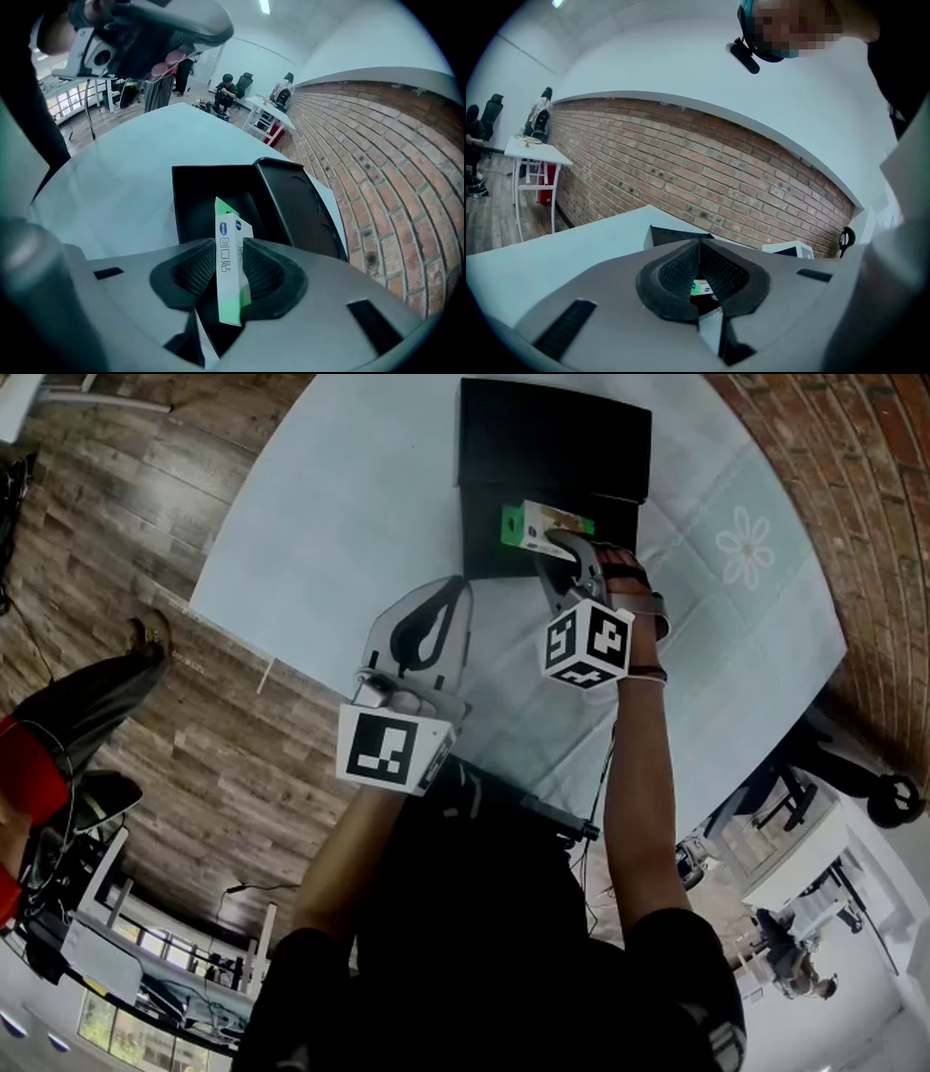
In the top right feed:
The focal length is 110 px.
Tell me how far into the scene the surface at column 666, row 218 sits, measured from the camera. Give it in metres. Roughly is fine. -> Looks like 0.57m.
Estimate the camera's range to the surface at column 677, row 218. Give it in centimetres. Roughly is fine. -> It's about 63cm away.
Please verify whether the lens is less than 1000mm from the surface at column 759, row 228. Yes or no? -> Yes
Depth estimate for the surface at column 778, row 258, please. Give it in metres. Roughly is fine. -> Looks like 0.06m.
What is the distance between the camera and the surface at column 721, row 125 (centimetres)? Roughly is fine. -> Depth: 62cm.
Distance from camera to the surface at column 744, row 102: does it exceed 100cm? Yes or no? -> No
